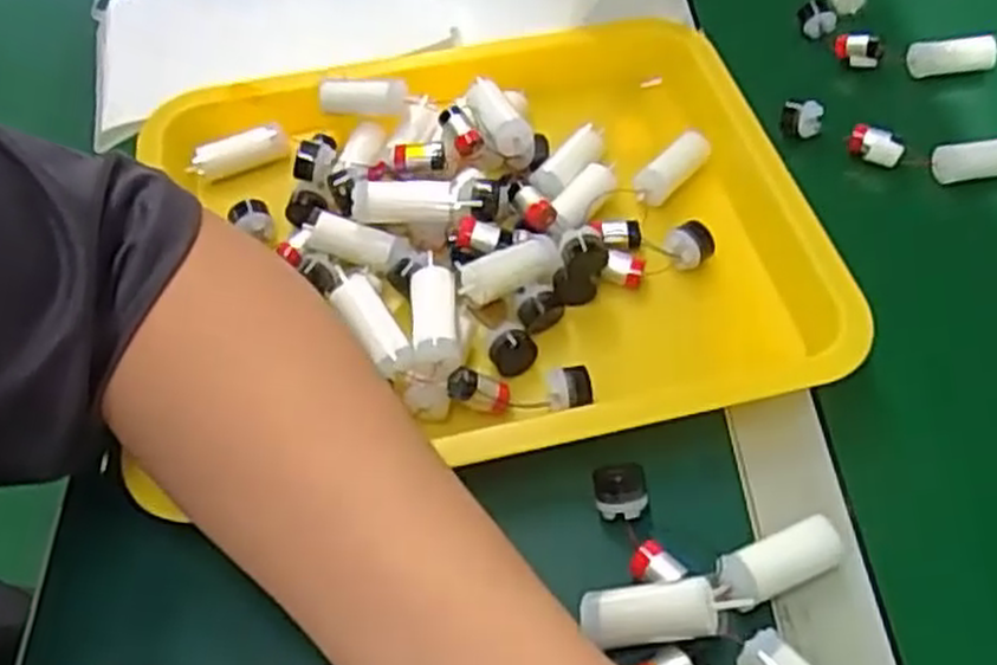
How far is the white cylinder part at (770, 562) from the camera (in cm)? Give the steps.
Edge pixels: (715, 592), (839, 535)
Actual size ≈ 5.4 cm
Size in the image = √((839 - 715)² + (592 - 535)²) = 136 px
Focal length ≈ 920 px
Depth = focal length × actual size / size in the image = 920 × 5.4 / 136 = 36.5 cm
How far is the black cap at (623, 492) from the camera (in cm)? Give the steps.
Edge pixels: (627, 461), (627, 521)
Actual size ≈ 2.5 cm
Size in the image = 521 - 461 = 60 px
Depth = focal length × actual size / size in the image = 920 × 2.5 / 60 = 38.3 cm
